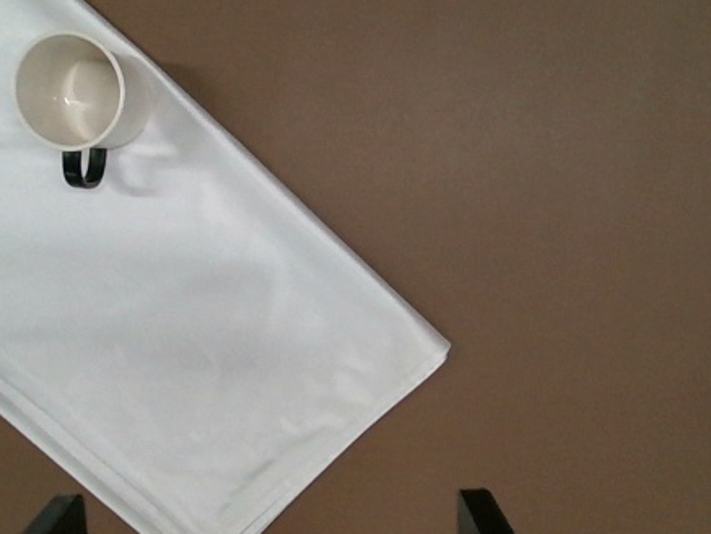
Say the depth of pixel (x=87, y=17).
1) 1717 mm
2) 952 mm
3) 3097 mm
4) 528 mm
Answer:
4)
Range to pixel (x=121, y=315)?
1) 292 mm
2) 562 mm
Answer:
2)
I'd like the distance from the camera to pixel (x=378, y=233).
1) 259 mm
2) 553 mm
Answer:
2)
